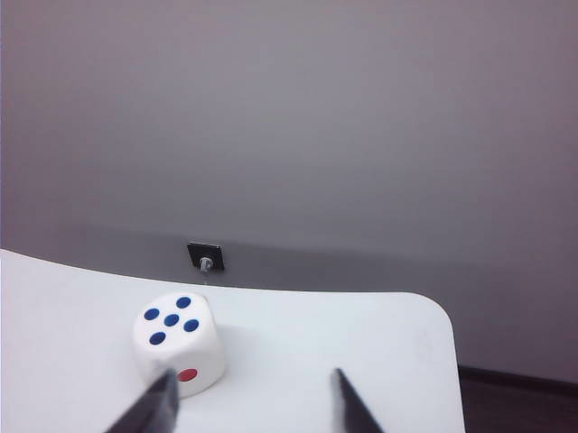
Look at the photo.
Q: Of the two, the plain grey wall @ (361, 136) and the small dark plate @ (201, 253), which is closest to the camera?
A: the plain grey wall
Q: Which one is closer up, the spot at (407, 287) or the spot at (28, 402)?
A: the spot at (28, 402)
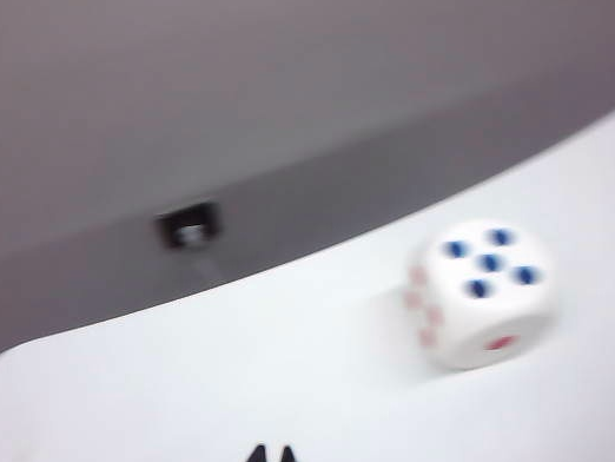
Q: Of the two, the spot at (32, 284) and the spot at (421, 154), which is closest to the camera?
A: the spot at (32, 284)
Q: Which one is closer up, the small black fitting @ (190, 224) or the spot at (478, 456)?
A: the spot at (478, 456)
